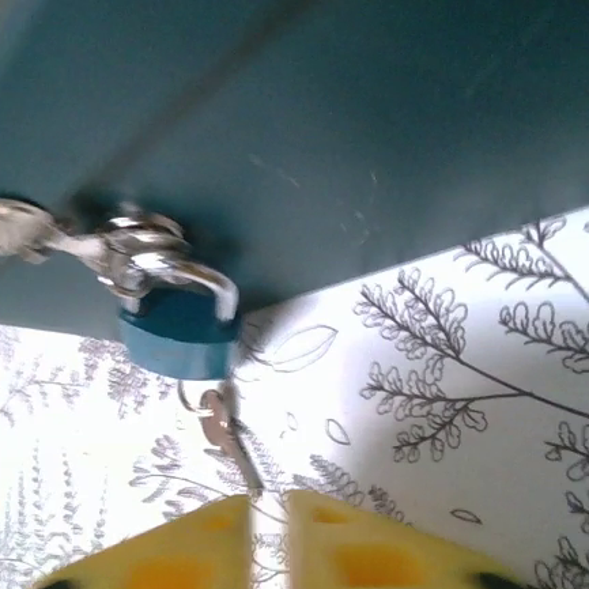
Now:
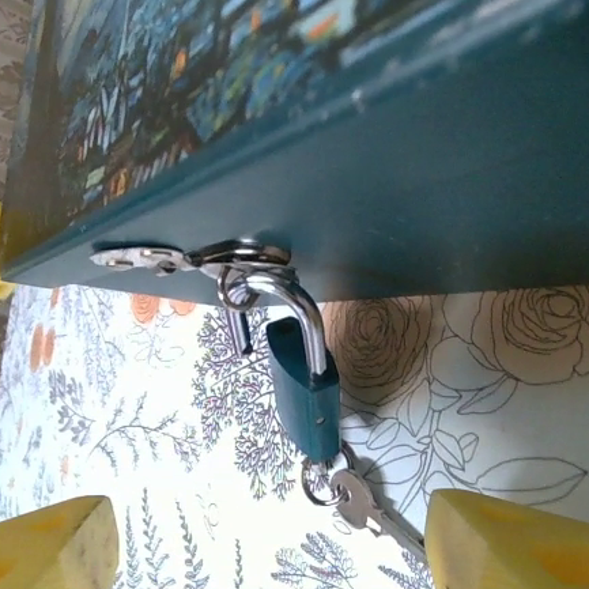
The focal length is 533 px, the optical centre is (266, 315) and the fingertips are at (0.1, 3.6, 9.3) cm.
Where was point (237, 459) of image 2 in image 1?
[109, 389]
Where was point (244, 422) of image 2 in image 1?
[117, 355]
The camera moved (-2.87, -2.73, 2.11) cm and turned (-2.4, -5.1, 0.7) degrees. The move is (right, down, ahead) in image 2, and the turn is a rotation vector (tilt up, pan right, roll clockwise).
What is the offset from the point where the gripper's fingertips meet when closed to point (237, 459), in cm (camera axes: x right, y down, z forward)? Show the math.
Match in image 1: (109, 389)
Lens distortion: small
Without the rotation = (109, 389) rotated by (2.4, 5.1, -0.7) degrees = (161, 367)
Disparity in y = 367 − 459 = -92 px
Pixels from centre = 367 − 315 = 52 px
Depth = (focal length × move down − pixels from centre × move ahead) / disparity = (533 × (-2.73) − 52 × 2.11) / (-92) = (-1455.09 − 109.72) / (-92) = -1564.81 / (-92) = 17.0 cm
Right of the camera = (x − centre x) × depth / focal length = (237 − 266) × 17.0 / 533 = -0.9 cm
Down from the camera = (y − centre y) × depth / focal length = (459 − 315) × 17.0 / 533 = 4.6 cm
From the fingertips = (right, down, depth) − fingertips = (-0.9, 4.6, 17.0) − (0.1, 3.6, 9.3) = (-1.0, 1.0, 7.7) cm
Would the fingertips close on that exact spot? no
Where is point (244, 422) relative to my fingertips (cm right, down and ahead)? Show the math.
Match in image 1: (117, 355)
Lens distortion: small
Without the rotation = (117, 355) rotated by (2.4, 5.1, -0.7) degrees = (168, 333)
Disparity in y = 333 − 422 = -89 px
Pixels from centre = 333 − 315 = 18 px
Depth = (focal length × move down − pixels from centre × move ahead) / disparity = (533 × (-2.73) − 18 × 2.11) / (-89) = (-1455.09 − 37.98) / (-89) = -1493.07 / (-89) = 16.8 cm
Right of the camera = (x − centre x) × depth / focal length = (244 − 266) × 16.8 / 533 = -0.7 cm
Down from the camera = (y − centre y) × depth / focal length = (422 − 315) × 16.8 / 533 = 3.4 cm
From the fingertips = (right, down, depth) − fingertips = (-0.7, 3.4, 16.8) − (0.1, 3.6, 9.3) = (-0.8, -0.2, 7.5) cm
Would the fingertips close on that exact spot? no
